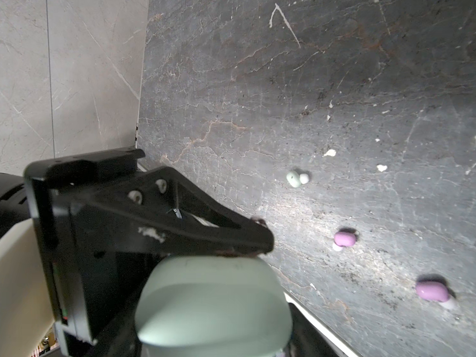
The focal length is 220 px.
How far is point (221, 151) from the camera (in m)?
0.379
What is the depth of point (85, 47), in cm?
51.0
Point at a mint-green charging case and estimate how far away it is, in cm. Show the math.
Pixel: (212, 312)
Endpoints: (136, 309), (290, 314)
Size in pixels = sqrt((290 - 136)^2 + (314 - 309)^2) = 154 px
Real size: about 5.6 cm
Depth = focal length * real size / size in pixels = 220 * 5.6 / 154 = 8.0 cm
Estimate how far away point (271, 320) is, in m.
0.077
